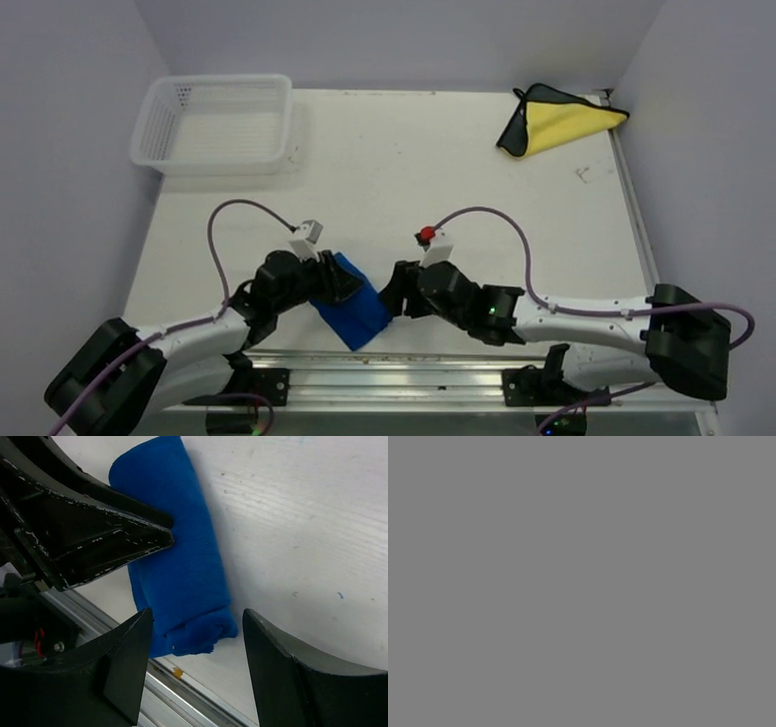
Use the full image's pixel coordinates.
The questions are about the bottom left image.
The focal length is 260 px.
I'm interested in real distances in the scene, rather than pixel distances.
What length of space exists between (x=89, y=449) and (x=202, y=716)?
34.1 cm

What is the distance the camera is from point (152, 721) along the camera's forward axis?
0.27 meters

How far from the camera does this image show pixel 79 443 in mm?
342

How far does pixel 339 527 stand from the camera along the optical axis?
0.18 m

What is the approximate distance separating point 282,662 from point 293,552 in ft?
0.45

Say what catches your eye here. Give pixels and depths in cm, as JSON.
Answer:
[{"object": "roll", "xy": [182, 574], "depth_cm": 19.7}]

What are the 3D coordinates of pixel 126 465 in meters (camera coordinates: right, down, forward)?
(-0.056, -0.096, 0.213)

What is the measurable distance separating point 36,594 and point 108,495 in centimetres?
25.6

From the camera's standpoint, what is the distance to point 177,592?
0.20 m

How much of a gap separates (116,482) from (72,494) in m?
0.07

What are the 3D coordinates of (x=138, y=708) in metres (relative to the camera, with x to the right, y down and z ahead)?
(-0.026, 0.059, 0.118)

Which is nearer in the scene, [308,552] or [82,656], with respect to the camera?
[82,656]

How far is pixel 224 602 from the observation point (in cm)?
19.5

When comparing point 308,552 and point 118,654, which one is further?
point 308,552

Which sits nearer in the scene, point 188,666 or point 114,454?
point 188,666

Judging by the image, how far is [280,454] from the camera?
202mm

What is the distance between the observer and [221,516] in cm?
23.0

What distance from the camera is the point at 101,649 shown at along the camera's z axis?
0.09 m
